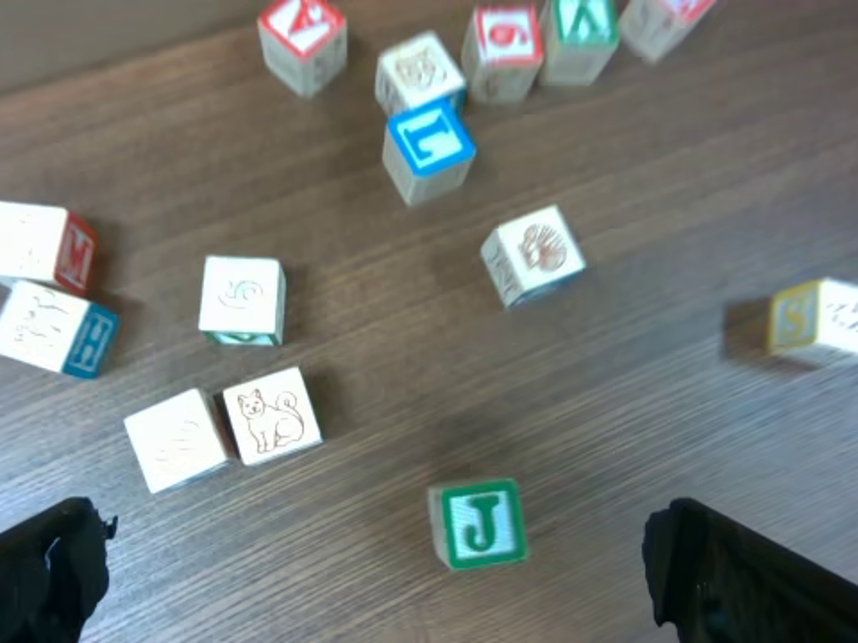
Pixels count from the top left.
- With a dark bar growing down from the image's top, would the bird-marked cube located at (x=832, y=313) stay uncovered longer than the green-faced cube located at (x=474, y=508)?
= no
- Which side of the green-faced cube located at (x=474, y=508) would I tap, right or left as seen in the image, to move it farther from the bird-marked cube located at (x=832, y=313)?
= right
- Treating the picture as a map oriented with south at the top, which is further south: the green-faced cube located at (x=474, y=508) or the bird-marked cube located at (x=832, y=313)?
= the bird-marked cube
